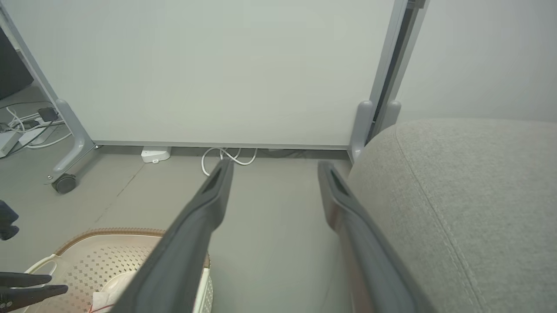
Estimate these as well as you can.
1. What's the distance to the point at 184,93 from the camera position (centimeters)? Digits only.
61.2
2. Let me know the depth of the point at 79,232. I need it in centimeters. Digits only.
55.6
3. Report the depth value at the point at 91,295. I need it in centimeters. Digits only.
41.1
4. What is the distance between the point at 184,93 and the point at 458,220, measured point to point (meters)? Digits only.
0.652
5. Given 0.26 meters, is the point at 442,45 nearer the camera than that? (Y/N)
N.
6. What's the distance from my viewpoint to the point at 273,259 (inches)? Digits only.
19.8
